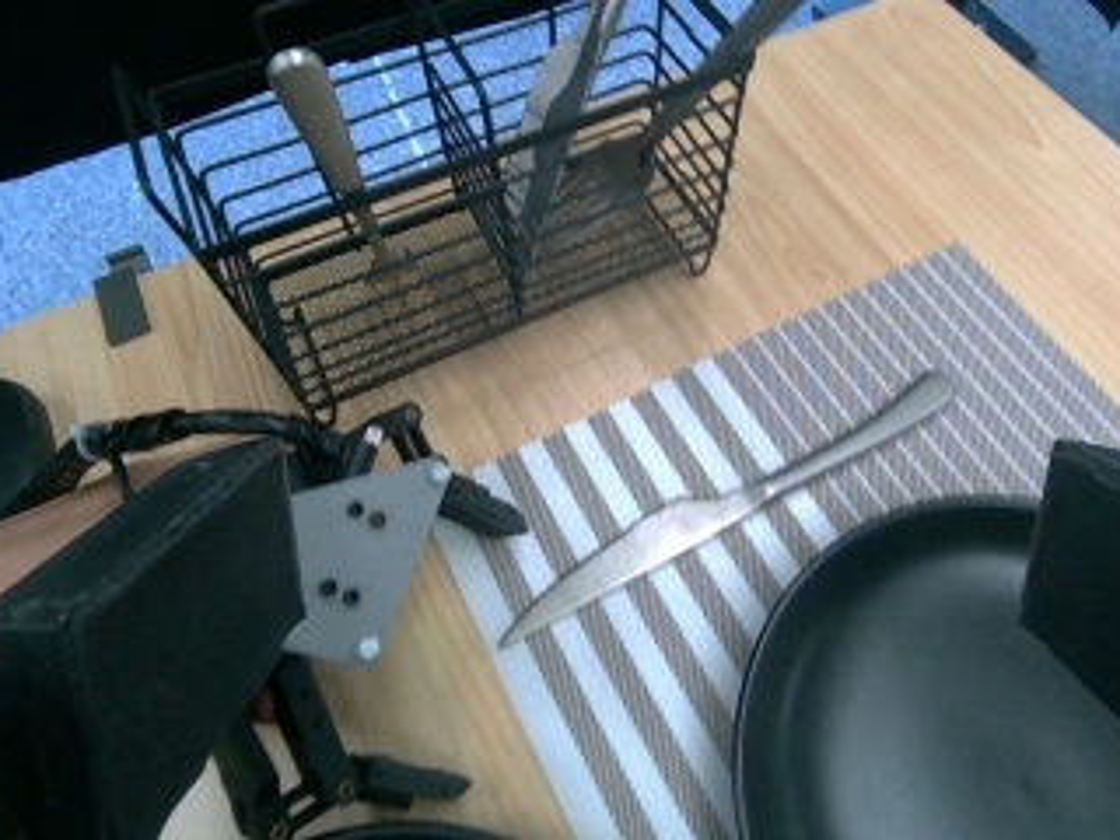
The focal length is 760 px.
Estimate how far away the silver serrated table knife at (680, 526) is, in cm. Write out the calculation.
Actual size ≈ 21.8 cm
Endpoints: (525, 610), (950, 381)
Size in the image = √((950 - 525)² + (610 - 381)²) = 483 px
Depth = focal length · actual size / size in the image = 760 · 21.8 / 483 = 34.3 cm
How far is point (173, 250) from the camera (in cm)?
121.3
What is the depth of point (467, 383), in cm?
35.9
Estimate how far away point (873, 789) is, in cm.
26.7
